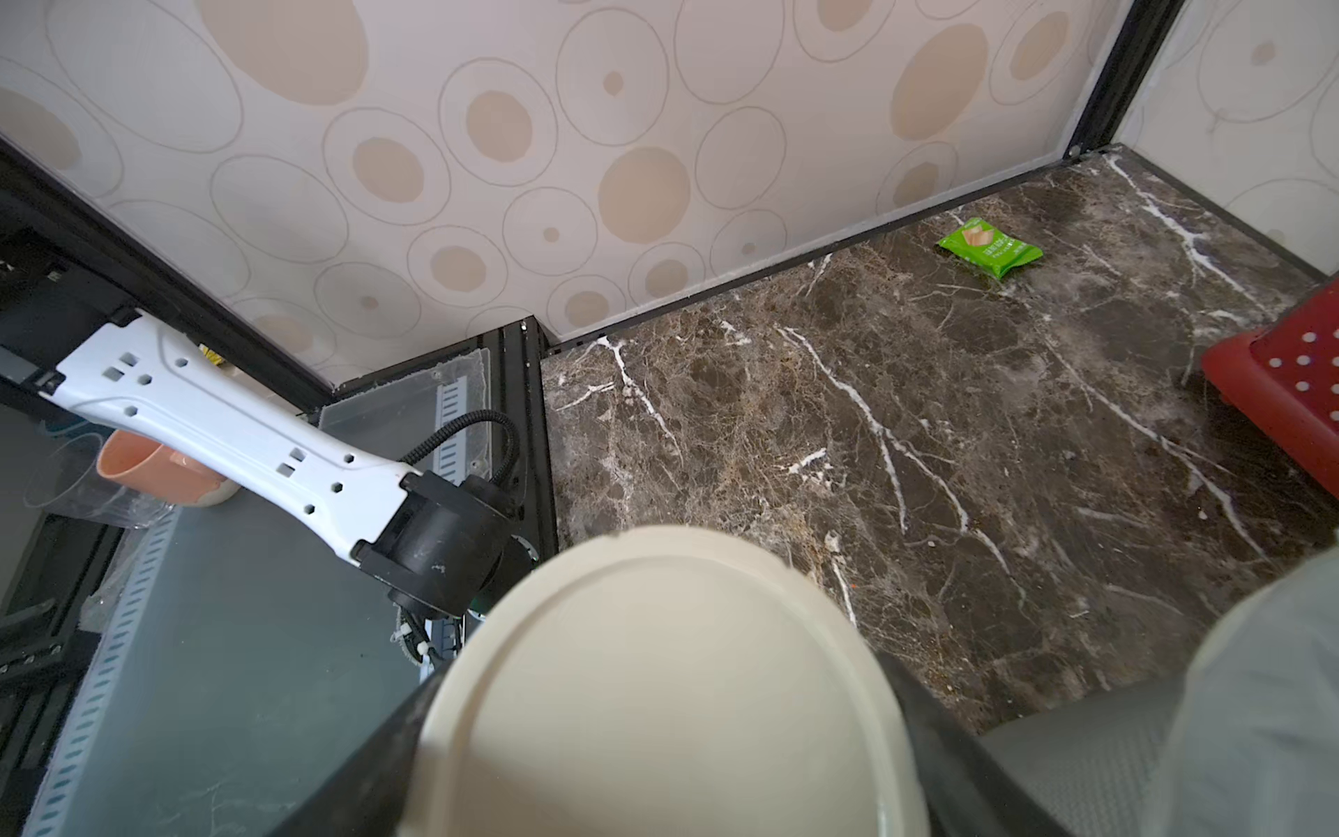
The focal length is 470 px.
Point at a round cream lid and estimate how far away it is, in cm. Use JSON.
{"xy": [667, 692], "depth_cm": 7.8}
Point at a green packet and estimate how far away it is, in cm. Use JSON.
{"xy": [978, 242], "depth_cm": 49.0}
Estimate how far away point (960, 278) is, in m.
0.49
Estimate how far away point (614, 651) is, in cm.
7.9
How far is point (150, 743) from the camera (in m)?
0.42
